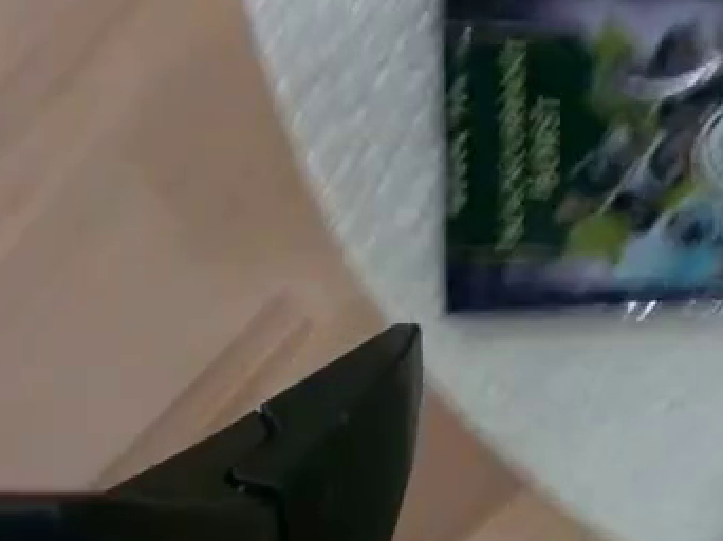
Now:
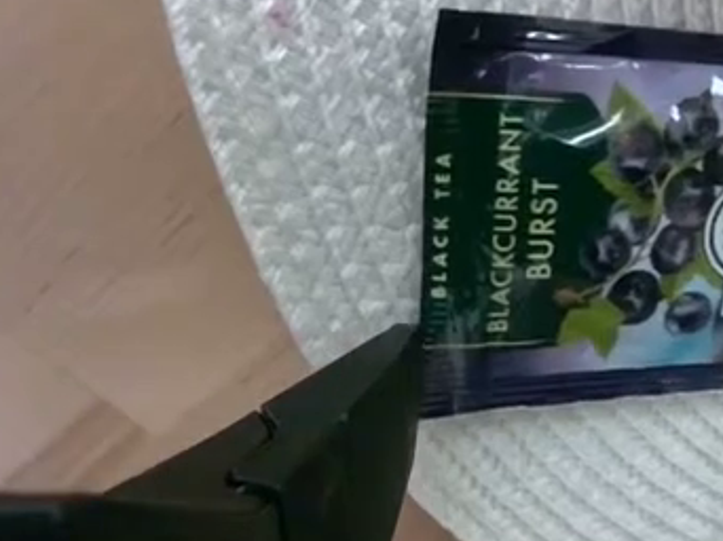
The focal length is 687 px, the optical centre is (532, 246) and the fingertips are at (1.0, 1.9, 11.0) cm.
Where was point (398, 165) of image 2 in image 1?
[424, 91]
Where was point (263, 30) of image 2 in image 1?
out of view
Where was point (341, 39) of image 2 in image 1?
out of view
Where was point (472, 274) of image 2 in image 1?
[489, 185]
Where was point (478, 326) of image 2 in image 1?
[496, 234]
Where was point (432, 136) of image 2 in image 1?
[449, 66]
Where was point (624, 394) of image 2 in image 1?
[635, 296]
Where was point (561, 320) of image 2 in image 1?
[568, 231]
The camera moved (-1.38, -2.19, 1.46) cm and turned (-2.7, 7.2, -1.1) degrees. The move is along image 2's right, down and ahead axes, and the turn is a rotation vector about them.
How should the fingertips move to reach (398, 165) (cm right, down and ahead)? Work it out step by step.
In image 1: (424, 91)
Lens distortion: small
Without the rotation = (424, 91) rotated by (2.7, -7.2, 1.1) degrees = (335, 49)
Shift in y = 49 - 165 = -116 px
Pixels from centre = 49 - 246 = -197 px
Depth = (focal length * move down - pixels from centre * move ahead) / shift = (687 * (-2.19) - (-197) * 1.46) / (-116) = (-1504.53 - (-287.62)) / (-116) = -1216.91 / (-116) = 10.5 cm
Right of the camera = (x - centre x) * depth / focal length = (398 - 532) * 10.5 / 687 = -2.0 cm
Down from the camera = (y - centre y) * depth / focal length = (165 - 246) * 10.5 / 687 = -1.2 cm
From the fingertips = (right, down, depth) - fingertips = (-2.0, -1.2, 10.5) - (1.0, 1.9, 11.0) = (-3.0, -3.1, -0.5) cm
Between the fingers? no
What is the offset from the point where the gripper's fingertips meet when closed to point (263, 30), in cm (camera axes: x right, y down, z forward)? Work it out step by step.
In image 1: out of view, so can't triangulate
Estimated depth ~ 9.7 cm
Right of the camera = (x - centre x) * depth / focal length = (263 - 532) * 9.7 / 687 = -3.8 cm
Down from the camera = (y - centre y) * depth / focal length = (30 - 246) * 9.7 / 687 = -3.0 cm
From the fingertips = (right, down, depth) - fingertips = (-3.8, -3.0, 9.7) - (1.0, 1.9, 11.0) = (-4.8, -4.9, -1.3) cm
Between the fingers? no
